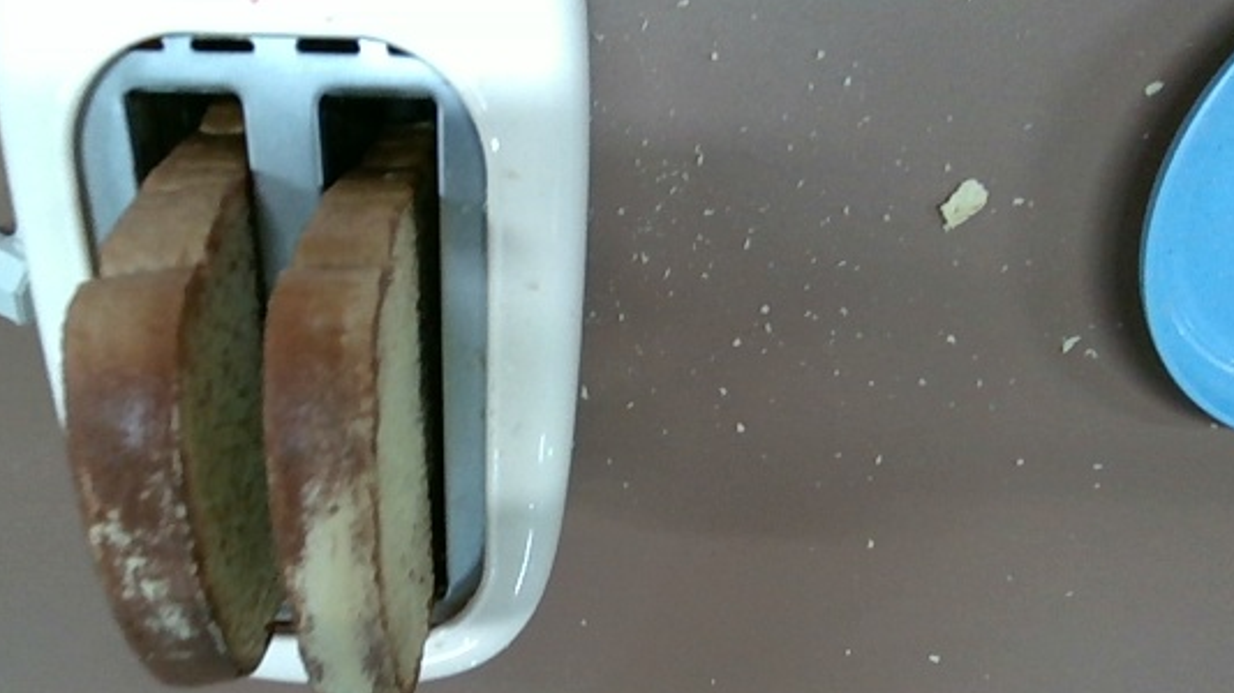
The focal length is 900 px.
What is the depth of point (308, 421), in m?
0.146
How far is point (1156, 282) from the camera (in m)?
0.343
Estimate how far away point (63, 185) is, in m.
0.192
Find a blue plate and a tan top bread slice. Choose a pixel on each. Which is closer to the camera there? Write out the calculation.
Blue plate: at (1193, 262), depth ~ 34.5 cm
Tan top bread slice: at (162, 347), depth ~ 15.1 cm
Comparison: 15.1 < 34.5
Answer: tan top bread slice
